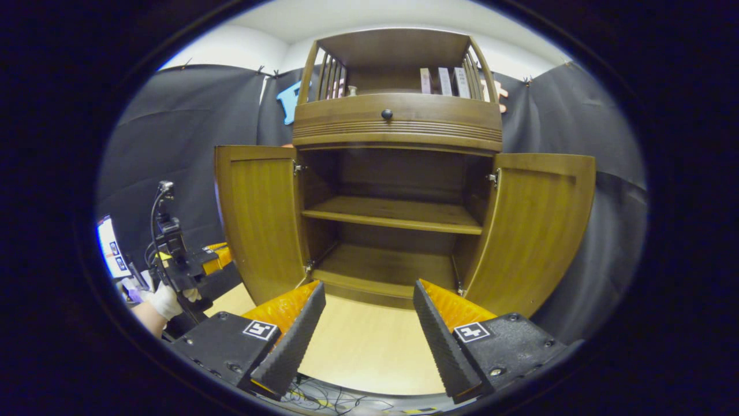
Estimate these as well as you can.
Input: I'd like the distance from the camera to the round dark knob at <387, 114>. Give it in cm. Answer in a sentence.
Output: Measured from the camera, the round dark knob at <387, 114> is 38.8 cm away.
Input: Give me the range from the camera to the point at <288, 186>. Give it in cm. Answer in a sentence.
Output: From where the picture was taken, the point at <288, 186> is about 49.4 cm away.
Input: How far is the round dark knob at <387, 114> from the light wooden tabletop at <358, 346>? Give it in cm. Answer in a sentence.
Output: From the round dark knob at <387, 114> to the light wooden tabletop at <358, 346> it is 73.3 cm.
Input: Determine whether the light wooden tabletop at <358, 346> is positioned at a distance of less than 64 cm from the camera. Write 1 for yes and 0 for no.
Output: 1
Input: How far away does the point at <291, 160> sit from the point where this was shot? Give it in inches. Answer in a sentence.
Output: The range from the camera to the point at <291, 160> is 19.0 in.
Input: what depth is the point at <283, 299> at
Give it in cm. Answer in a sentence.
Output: The range from the camera to the point at <283, 299> is 10.7 cm.
